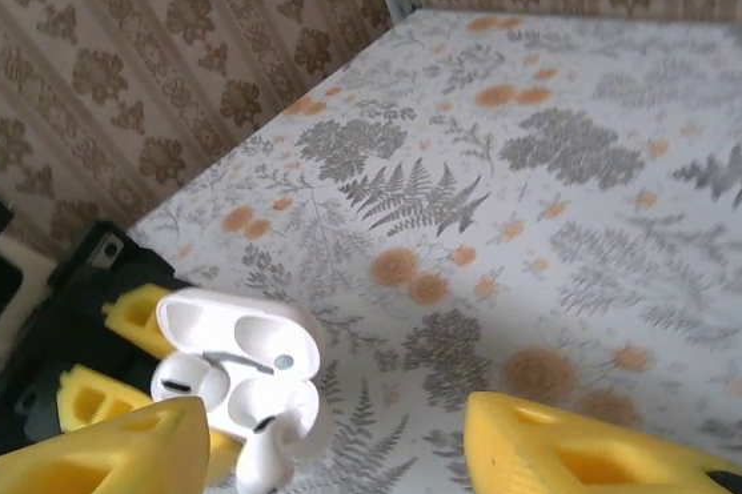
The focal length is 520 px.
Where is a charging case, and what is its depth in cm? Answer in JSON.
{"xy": [263, 346], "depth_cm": 15.7}
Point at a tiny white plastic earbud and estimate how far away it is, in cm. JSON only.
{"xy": [183, 374], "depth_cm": 15.9}
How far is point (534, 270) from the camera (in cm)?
37.1
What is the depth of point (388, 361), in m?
0.366
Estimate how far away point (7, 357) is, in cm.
19.2
